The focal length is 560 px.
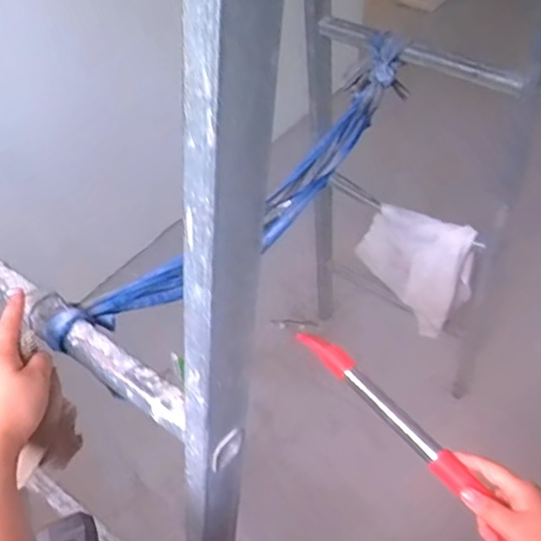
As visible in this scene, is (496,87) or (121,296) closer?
(121,296)

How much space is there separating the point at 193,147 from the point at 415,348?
62.80 inches

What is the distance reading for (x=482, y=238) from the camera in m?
1.171

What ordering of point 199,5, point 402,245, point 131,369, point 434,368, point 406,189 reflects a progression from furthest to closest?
point 434,368, point 402,245, point 406,189, point 131,369, point 199,5

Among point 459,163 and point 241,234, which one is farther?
point 459,163

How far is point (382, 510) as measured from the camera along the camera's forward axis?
1.501m

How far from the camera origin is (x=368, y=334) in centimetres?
186.9

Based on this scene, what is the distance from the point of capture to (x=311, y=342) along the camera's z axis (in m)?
0.632

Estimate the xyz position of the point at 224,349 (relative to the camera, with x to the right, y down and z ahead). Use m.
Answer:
(-0.032, 0.055, 0.390)

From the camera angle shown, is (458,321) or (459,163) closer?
(459,163)

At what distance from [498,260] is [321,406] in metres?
0.638

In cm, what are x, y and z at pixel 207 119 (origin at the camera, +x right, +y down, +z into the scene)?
(-3.1, -7.6, 28.3)

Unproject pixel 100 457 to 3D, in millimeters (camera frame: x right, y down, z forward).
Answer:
(-451, 498, 1497)

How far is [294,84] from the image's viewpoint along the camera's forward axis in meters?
1.102

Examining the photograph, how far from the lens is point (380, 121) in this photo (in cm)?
109.0

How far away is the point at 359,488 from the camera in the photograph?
1.533 meters

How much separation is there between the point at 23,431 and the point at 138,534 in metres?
1.223

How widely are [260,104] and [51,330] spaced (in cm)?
33.1

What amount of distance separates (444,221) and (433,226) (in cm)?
3.1

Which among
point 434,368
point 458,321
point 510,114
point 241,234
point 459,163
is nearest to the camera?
point 241,234

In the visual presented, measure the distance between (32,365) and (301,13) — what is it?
0.800 metres

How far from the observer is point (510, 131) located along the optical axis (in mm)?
890

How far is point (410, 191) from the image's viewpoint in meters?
1.187
